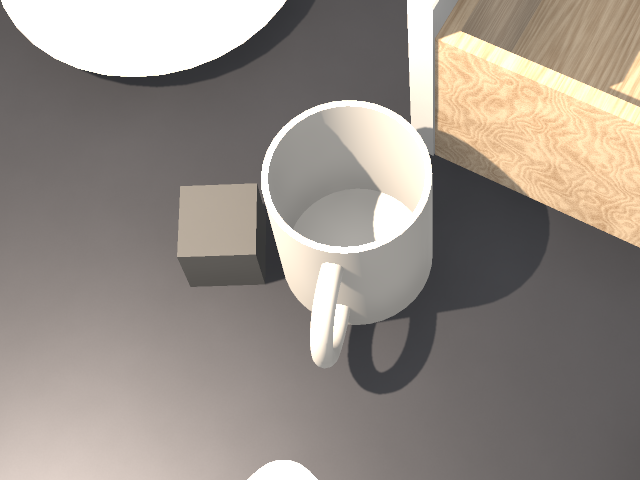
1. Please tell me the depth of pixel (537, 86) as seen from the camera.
547 mm
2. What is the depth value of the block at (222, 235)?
617 mm
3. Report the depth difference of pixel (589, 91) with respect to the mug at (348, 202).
-115 mm
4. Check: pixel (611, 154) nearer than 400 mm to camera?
no
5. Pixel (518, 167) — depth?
618 mm
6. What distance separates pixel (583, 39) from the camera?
669 mm
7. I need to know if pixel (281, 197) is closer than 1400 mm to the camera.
yes
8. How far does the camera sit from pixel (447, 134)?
627 mm
